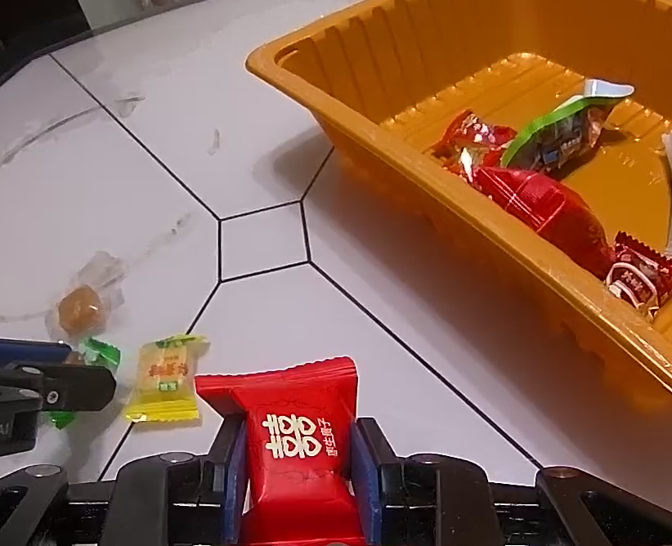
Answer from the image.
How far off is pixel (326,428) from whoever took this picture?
The depth is 13.9 cm.
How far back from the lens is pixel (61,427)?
Maybe 25.3 cm.
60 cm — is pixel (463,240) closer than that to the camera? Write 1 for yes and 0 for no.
1
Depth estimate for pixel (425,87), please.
About 35.4 cm from the camera.
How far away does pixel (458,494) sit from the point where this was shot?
8.3 cm from the camera.
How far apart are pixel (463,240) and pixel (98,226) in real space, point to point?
Around 21.4 cm.
